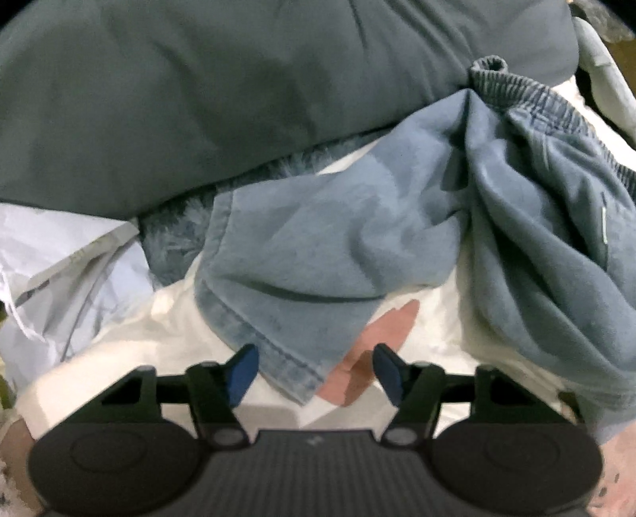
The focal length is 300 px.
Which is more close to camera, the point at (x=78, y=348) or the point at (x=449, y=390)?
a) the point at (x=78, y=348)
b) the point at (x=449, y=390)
b)
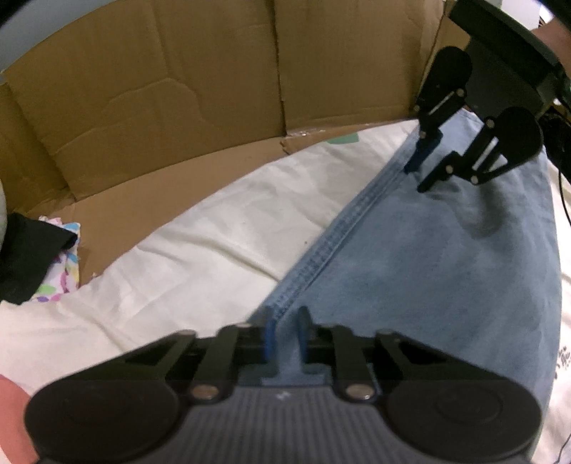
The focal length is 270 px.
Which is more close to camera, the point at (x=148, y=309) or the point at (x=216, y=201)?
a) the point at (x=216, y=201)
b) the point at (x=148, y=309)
b)
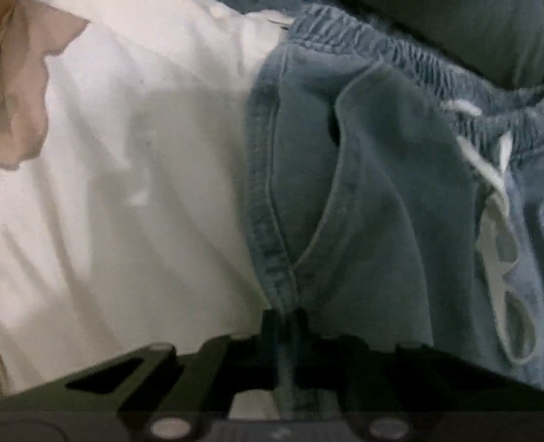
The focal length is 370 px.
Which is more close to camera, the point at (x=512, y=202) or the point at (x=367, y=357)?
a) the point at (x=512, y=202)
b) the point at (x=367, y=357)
b)
